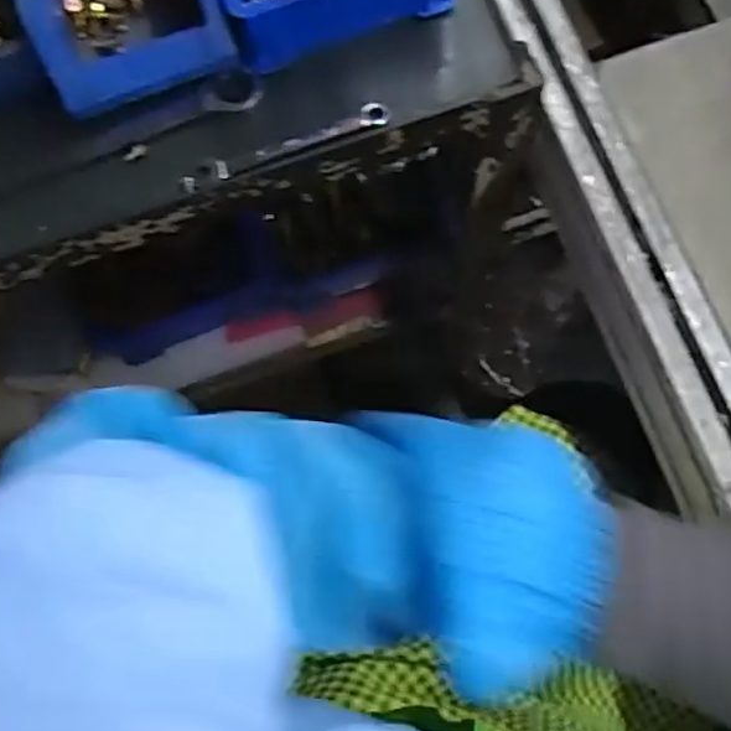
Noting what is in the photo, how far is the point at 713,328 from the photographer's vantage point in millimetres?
465

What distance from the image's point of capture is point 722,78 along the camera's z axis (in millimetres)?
507

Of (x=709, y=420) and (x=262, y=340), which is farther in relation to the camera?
(x=262, y=340)

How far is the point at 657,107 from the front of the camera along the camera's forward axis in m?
0.506

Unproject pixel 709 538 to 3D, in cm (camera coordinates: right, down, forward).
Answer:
(11.8, 5.9, 26.9)

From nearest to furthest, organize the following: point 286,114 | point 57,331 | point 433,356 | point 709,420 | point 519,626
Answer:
point 519,626 < point 709,420 < point 286,114 < point 57,331 < point 433,356

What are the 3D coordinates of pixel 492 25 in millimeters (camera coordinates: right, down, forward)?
(84, -226, 516)

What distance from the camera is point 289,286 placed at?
3.005ft

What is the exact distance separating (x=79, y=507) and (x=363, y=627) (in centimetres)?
12.5

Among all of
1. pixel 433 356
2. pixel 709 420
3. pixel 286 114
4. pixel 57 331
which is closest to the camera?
pixel 709 420

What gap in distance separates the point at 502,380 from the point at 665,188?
616mm

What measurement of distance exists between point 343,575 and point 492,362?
0.830 meters

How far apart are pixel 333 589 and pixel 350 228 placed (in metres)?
0.634

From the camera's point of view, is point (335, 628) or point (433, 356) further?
point (433, 356)

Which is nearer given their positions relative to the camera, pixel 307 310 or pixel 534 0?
pixel 534 0

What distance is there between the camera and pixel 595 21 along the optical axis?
3.277ft

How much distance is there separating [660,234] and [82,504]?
1.271 ft

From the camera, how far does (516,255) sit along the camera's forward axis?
3.367ft

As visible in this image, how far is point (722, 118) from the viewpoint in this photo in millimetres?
501

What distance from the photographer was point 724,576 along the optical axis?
0.861 feet

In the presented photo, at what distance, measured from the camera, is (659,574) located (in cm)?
27.0

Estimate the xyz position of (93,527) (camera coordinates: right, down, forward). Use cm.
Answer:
(-7.8, 4.6, 22.2)

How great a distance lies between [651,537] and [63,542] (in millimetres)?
195
